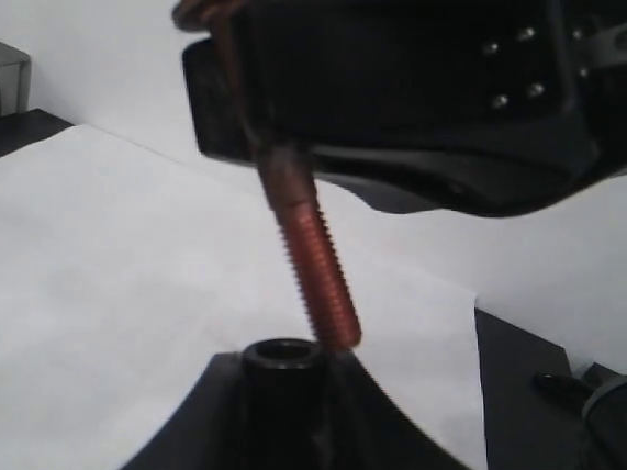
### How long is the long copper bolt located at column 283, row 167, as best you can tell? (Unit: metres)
0.044 m.

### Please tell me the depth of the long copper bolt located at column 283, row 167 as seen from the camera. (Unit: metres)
0.112 m.

